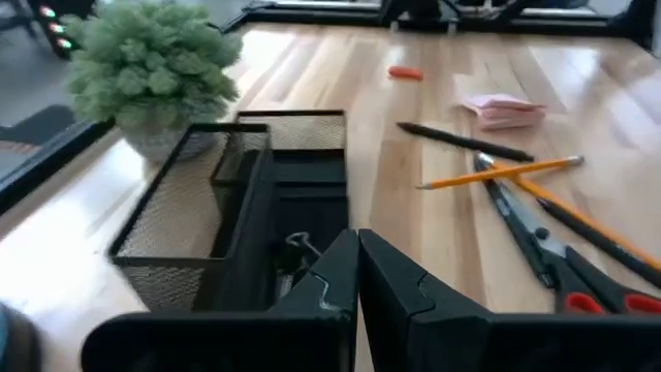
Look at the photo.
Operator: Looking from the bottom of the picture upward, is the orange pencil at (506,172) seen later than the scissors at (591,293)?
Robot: yes
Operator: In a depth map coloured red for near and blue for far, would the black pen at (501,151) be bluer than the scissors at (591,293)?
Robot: yes
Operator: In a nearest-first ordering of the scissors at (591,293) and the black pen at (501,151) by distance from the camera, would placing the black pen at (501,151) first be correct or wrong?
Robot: wrong
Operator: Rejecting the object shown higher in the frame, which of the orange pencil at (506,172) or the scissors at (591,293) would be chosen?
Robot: the scissors
